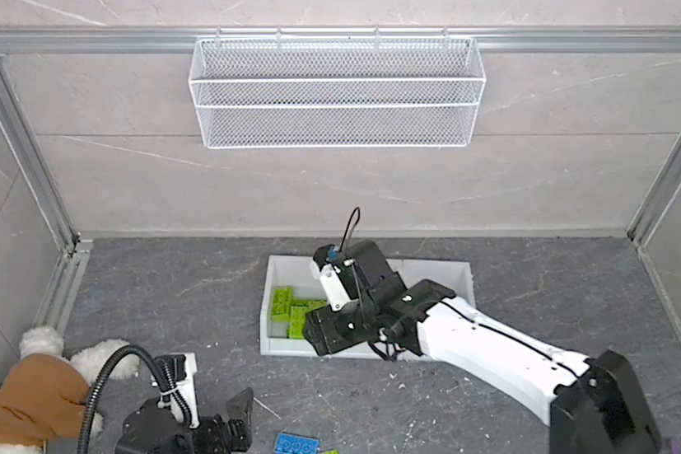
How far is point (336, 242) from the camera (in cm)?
122.5
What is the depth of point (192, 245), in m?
1.222
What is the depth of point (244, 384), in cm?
101.8
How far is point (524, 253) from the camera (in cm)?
121.3
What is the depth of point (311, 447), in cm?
91.8
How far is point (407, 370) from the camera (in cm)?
103.1
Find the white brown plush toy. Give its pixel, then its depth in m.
(34, 405), 0.905 m
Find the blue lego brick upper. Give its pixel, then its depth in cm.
(306, 449), 91.9 cm
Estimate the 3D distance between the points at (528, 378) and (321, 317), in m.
0.331
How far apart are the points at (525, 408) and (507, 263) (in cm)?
64.3
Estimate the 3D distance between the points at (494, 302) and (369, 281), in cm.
48.1
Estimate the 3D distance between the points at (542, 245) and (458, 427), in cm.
46.1
